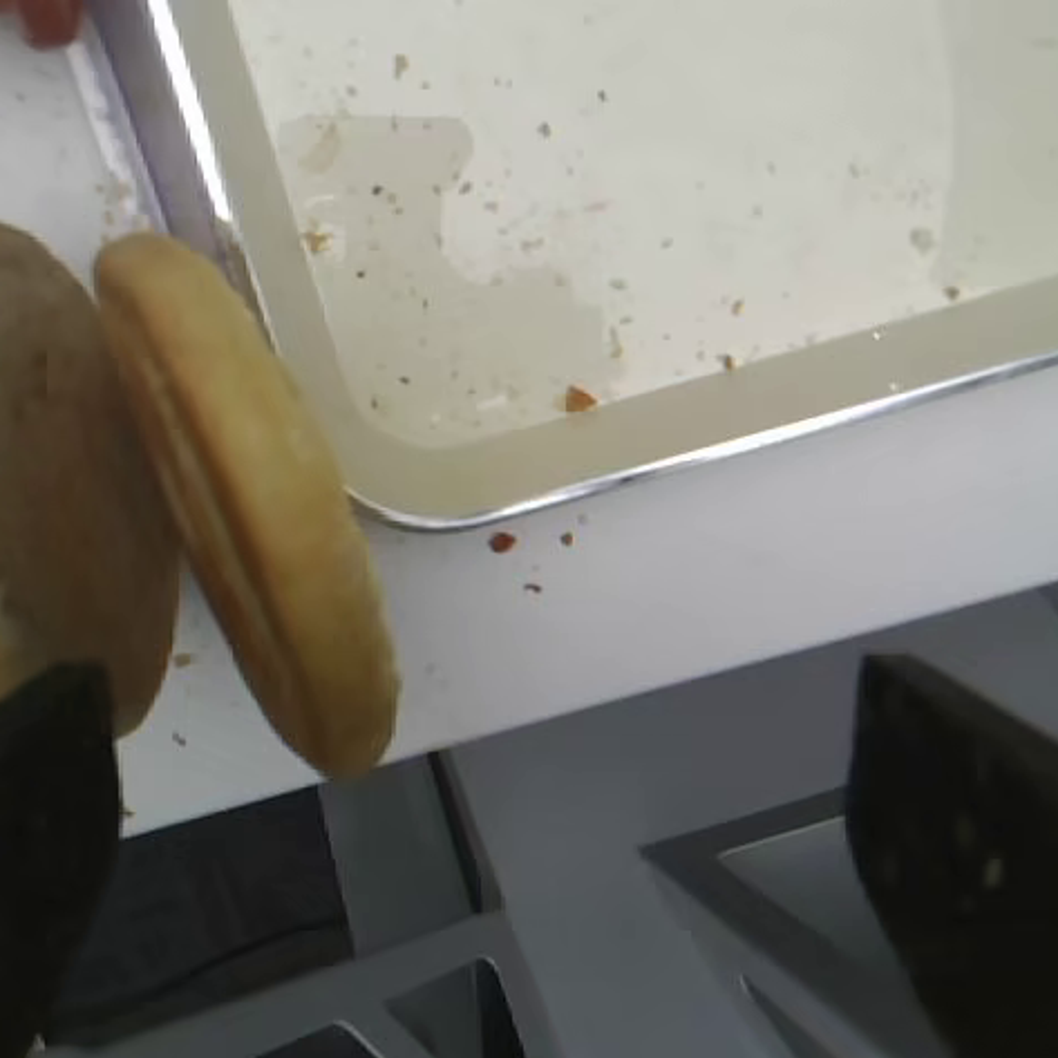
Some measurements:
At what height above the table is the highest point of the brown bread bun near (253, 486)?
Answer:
3.8 inches
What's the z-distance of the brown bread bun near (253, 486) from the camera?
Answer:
5.5 inches
